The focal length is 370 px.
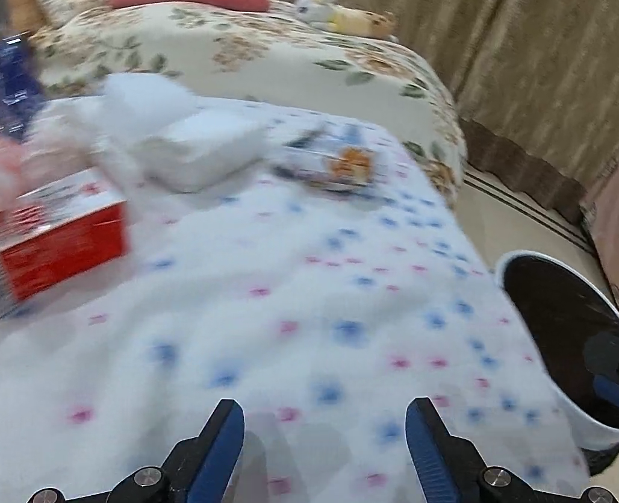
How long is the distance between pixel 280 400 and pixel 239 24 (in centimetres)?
104.5

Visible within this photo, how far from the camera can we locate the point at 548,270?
325mm

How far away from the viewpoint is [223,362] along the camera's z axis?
13.9 cm

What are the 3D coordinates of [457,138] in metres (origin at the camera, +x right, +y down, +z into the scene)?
(0.362, -0.293, 0.852)

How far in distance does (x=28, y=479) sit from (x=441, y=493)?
0.130 m

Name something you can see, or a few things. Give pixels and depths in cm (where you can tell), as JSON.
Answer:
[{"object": "white tissue pack", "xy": [201, 151], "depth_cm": 21.3}, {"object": "white blanket", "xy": [279, 308], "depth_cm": 16.7}, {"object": "blue wrapper", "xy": [11, 79]}]

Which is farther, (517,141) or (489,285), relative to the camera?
(517,141)

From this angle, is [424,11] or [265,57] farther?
[424,11]

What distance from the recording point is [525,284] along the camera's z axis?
0.333 m

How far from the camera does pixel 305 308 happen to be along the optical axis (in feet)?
0.559

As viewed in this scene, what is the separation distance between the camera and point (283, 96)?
0.852 m

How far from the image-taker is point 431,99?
0.823 meters

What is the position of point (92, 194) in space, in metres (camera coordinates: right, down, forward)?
(-0.103, -0.031, 0.156)

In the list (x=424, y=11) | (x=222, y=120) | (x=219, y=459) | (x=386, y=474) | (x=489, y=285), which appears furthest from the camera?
(x=424, y=11)

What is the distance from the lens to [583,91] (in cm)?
142.8

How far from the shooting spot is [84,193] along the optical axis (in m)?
0.156

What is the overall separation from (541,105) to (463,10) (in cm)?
63.2

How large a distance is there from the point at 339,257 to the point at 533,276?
9.59 inches
